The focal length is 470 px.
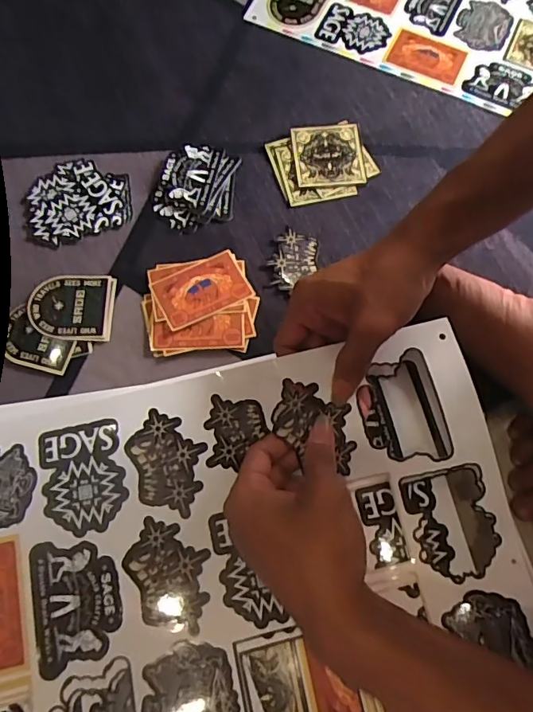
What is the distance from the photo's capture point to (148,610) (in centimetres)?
31.6

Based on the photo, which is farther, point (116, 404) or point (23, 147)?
point (23, 147)

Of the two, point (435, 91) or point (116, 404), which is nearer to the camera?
point (116, 404)

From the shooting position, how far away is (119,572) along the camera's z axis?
32.2 centimetres

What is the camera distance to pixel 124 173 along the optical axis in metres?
0.458

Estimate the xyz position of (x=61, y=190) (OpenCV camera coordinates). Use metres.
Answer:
(-0.194, -0.156, 0.448)

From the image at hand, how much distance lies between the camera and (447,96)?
0.494 m

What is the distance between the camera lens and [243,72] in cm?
49.9

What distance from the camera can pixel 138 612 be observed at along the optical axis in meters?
0.316

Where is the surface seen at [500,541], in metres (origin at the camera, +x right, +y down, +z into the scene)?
(0.164, 0.130, 0.332)

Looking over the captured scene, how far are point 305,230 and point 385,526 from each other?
263 mm

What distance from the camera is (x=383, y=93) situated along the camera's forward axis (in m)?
0.489

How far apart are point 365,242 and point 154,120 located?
245 mm

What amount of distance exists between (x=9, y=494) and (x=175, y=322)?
0.179 meters

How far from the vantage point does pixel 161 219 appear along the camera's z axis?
0.444 metres

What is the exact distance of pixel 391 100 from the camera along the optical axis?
0.484 meters

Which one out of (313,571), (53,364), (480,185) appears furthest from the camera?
(53,364)

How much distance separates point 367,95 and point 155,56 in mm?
226

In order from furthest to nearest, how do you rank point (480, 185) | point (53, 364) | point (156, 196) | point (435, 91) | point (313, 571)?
point (435, 91) > point (156, 196) > point (53, 364) > point (480, 185) > point (313, 571)

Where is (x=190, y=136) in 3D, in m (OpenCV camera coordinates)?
(-0.075, -0.216, 0.467)

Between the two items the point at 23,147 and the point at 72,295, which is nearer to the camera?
the point at 72,295

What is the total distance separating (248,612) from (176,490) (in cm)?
9.5

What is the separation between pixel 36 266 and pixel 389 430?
0.336 metres
